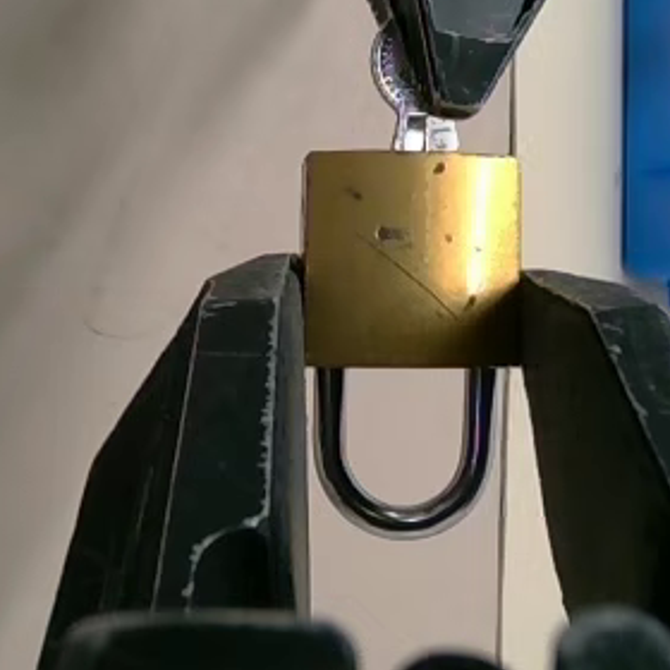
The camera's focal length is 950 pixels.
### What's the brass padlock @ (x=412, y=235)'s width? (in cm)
2.4

